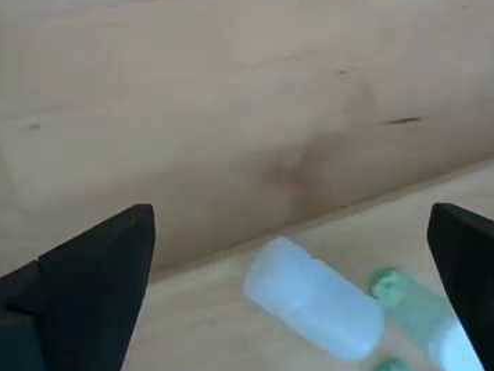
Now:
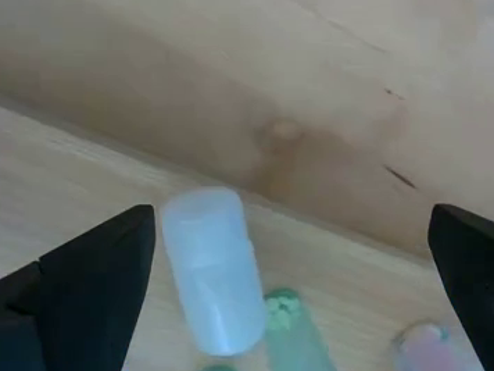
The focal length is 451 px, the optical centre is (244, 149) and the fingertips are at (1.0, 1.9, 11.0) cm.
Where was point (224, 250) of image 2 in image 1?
[306, 282]
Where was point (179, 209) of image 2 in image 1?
[255, 277]
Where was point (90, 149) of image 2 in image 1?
[175, 283]
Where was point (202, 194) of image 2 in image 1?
[261, 255]
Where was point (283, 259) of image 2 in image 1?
[359, 252]
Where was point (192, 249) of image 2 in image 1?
[283, 297]
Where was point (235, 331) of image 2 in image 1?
[364, 333]
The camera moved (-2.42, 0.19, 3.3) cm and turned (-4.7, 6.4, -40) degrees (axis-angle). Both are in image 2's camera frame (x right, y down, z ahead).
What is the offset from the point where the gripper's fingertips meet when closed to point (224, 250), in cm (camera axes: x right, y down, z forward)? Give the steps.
In image 1: (306, 282)
Lens distortion: small
Without the rotation = (306, 282) rotated by (4.7, -6.4, 40) degrees = (173, 237)
Disparity in x = 173 - 224 = -51 px
Pixels from centre = 173 - 244 = -71 px
Depth = (focal length * move right - pixels from centre * move ahead) / disparity = (451 * (-2.42) - (-71) * 3.3) / (-51) = (-1091.42 - (-234.3)) / (-51) = -857.12 / (-51) = 16.8 cm
Right of the camera = (x - centre x) * depth / focal length = (224 - 244) * 16.8 / 451 = -0.7 cm
Down from the camera = (y - centre y) * depth / focal length = (250 - 149) * 16.8 / 451 = 3.8 cm
Offset = (right, down, depth) - fingertips = (-0.7, 3.8, 16.8) - (1.0, 1.9, 11.0) = (-1.7, 1.9, 5.8) cm
Between the fingers? no
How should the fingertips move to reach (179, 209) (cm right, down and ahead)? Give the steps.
In image 1: (255, 277)
Lens distortion: small
Without the rotation = (255, 277) rotated by (4.7, -6.4, 40) degrees = (136, 203)
Disparity in x = 136 - 179 = -43 px
Pixels from centre = 136 - 244 = -108 px
Depth = (focal length * move right - pixels from centre * move ahead) / disparity = (451 * (-2.42) - (-108) * 3.3) / (-43) = (-1091.42 - (-356.4)) / (-43) = -735.02 / (-43) = 17.1 cm
Right of the camera = (x - centre x) * depth / focal length = (179 - 244) * 17.1 / 451 = -2.5 cm
Down from the camera = (y - centre y) * depth / focal length = (209 - 149) * 17.1 / 451 = 2.3 cm
Offset = (right, down, depth) - fingertips = (-2.5, 2.3, 17.1) - (1.0, 1.9, 11.0) = (-3.5, 0.4, 6.1) cm
Between the fingers? no
